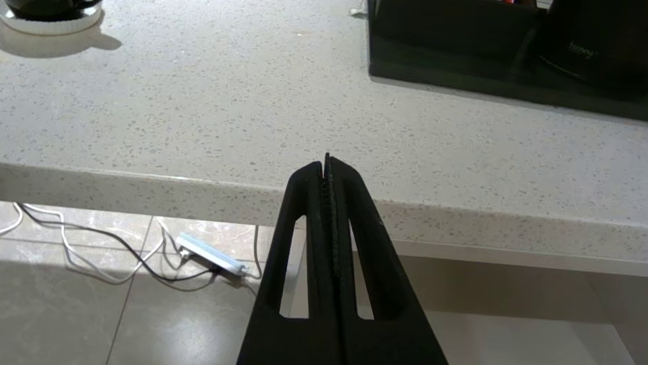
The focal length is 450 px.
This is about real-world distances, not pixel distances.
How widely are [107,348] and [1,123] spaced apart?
902 mm

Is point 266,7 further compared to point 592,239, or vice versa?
point 266,7

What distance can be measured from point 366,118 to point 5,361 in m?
1.077

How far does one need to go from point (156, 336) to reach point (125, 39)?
2.917ft

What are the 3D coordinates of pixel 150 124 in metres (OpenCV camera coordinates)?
(-0.127, -0.042, 0.320)

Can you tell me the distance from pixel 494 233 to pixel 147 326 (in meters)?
1.008

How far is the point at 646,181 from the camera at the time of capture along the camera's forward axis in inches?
13.74

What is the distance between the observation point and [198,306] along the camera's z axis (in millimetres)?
1155

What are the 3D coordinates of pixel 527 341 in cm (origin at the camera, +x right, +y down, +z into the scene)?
(30.0, 23.6, 68.6)

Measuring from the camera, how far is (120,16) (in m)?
0.425

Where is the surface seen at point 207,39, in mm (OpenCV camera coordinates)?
(-109, -133, 416)

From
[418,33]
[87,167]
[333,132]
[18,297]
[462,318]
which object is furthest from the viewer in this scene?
[18,297]

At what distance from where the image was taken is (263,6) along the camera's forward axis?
481 mm

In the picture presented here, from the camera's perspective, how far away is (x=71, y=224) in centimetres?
122.8

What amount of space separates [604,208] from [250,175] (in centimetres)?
24.3

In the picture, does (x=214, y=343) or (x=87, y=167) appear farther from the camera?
(x=214, y=343)

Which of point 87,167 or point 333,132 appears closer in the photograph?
point 87,167

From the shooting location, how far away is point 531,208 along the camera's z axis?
0.314 meters

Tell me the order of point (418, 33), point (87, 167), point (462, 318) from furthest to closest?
point (462, 318), point (418, 33), point (87, 167)

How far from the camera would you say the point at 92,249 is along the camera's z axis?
118.8 cm

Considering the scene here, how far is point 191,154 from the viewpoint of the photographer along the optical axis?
305 millimetres

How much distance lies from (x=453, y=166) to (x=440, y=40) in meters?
0.177

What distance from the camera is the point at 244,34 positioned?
1.415 feet
